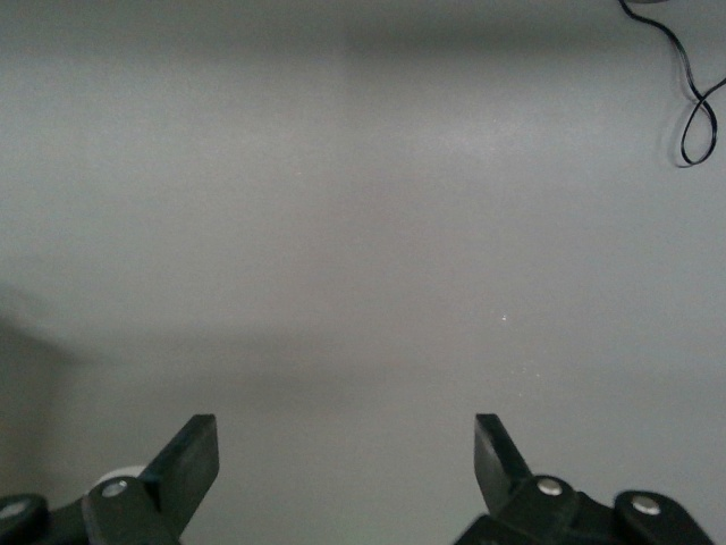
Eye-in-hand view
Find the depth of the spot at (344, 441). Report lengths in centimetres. 58 centimetres.
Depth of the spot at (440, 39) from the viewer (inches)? 20 inches.
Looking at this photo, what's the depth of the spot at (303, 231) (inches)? 21 inches.
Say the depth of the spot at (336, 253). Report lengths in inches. 21 inches.
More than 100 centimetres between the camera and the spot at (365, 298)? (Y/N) N.
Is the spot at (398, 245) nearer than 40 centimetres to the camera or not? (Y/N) N.
